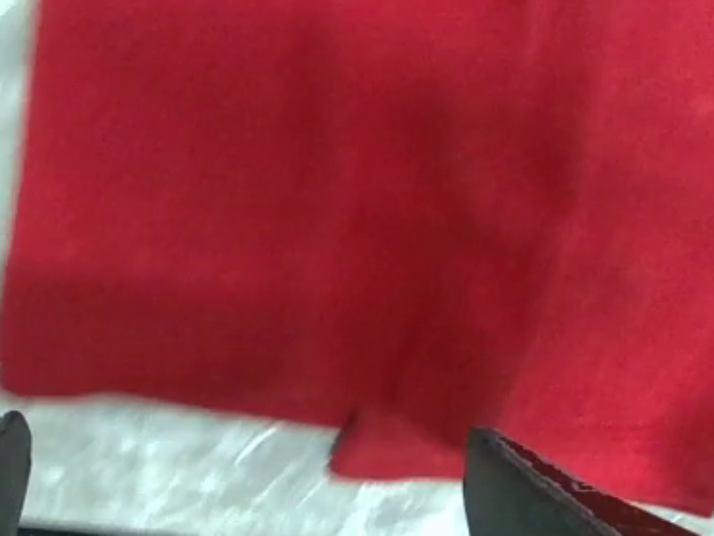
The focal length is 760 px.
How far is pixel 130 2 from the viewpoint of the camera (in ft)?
0.488

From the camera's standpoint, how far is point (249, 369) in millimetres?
189

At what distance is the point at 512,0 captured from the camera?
0.574ft

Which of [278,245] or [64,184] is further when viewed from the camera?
[278,245]

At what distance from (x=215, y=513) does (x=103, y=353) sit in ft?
0.210

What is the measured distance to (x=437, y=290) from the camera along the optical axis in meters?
0.197

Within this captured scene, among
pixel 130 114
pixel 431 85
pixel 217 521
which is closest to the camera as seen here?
pixel 130 114

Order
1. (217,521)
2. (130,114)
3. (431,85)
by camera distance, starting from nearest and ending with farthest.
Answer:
1. (130,114)
2. (431,85)
3. (217,521)

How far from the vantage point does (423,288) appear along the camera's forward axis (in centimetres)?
19.6

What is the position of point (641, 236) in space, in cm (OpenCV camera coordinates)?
(7.6, -0.8, 21.3)

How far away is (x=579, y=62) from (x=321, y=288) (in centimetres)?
7.9

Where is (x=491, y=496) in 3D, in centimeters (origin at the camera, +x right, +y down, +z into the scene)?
(2.3, 3.9, 12.9)

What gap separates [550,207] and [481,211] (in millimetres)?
19

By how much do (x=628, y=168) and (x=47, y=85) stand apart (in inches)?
5.56

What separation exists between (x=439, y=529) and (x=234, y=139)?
0.475ft

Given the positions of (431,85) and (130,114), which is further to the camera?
(431,85)

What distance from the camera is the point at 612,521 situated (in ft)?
0.312

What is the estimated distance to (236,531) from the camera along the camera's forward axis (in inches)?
8.41

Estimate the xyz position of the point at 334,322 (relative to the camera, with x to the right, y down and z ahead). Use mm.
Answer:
(-6, 14, 191)

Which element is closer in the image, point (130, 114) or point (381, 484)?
point (130, 114)

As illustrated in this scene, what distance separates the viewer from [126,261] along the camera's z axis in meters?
0.168

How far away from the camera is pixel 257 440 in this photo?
203mm

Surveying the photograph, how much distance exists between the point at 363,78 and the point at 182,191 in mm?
47
